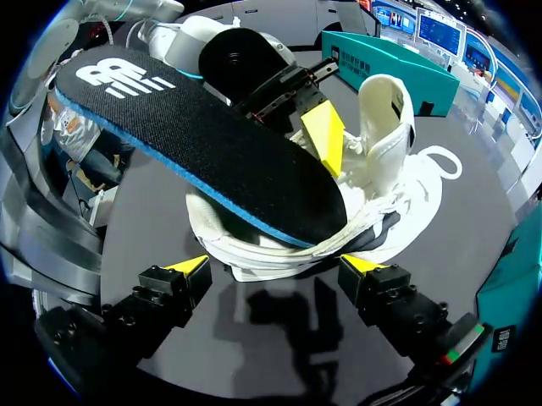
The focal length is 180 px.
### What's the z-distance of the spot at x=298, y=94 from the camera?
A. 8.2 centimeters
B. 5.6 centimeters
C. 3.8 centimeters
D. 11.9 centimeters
D

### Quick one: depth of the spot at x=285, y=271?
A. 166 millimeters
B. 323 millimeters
A

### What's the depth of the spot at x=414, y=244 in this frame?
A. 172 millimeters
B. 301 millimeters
A

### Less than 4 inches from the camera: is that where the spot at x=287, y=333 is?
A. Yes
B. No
B

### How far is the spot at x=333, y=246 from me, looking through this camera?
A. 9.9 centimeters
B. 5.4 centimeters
A

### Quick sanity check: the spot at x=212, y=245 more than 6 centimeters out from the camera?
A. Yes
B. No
A

